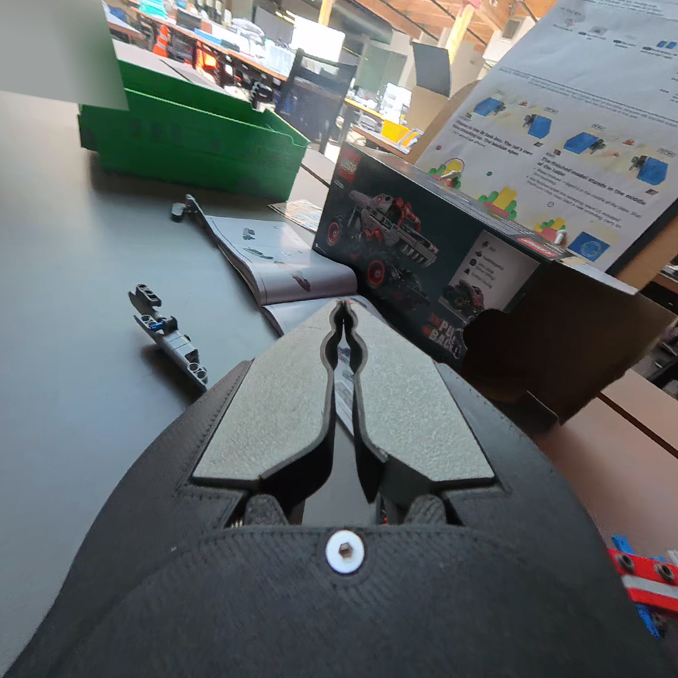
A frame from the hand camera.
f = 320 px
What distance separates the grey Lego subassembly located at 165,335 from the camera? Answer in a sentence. The depth at the grey Lego subassembly located at 165,335 is 22.1 centimetres.
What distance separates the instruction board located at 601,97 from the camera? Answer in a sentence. The depth at the instruction board located at 601,97 is 36.5 centimetres.
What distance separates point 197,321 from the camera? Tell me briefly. The depth at point 197,321 is 27.2 centimetres.
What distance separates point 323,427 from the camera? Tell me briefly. The depth at point 323,427 is 7.6 centimetres.
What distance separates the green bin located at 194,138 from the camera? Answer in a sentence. The depth at the green bin located at 194,138 is 42.5 centimetres.
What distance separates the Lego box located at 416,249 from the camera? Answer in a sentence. The depth at the Lego box located at 416,249 is 32.1 centimetres.
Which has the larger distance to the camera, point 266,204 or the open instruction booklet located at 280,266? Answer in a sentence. Between point 266,204 and the open instruction booklet located at 280,266, the more distant from the lens is point 266,204.
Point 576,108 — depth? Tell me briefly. The picture puts point 576,108 at a depth of 37.4 centimetres.
